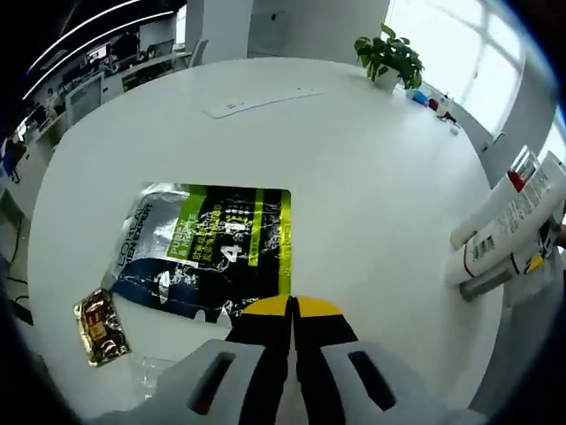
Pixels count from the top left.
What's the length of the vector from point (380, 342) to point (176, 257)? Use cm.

17.3 centimeters

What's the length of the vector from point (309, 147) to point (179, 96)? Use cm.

34.3 centimeters

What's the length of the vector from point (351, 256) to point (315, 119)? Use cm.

23.6 centimeters

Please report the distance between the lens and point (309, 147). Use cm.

23.1 centimeters

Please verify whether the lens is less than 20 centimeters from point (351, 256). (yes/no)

yes

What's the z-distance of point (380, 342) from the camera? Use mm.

106 millimeters

